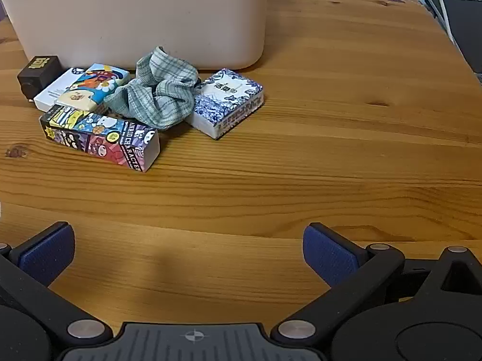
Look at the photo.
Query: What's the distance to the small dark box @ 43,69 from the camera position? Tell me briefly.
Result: Estimated at 34.3 centimetres.
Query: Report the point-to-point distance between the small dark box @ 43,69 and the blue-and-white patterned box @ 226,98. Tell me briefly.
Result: Close to 19.3 centimetres.
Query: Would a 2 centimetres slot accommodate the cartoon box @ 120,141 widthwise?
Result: Nope.
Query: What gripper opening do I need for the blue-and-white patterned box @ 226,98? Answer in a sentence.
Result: My estimate is 6.6 centimetres.
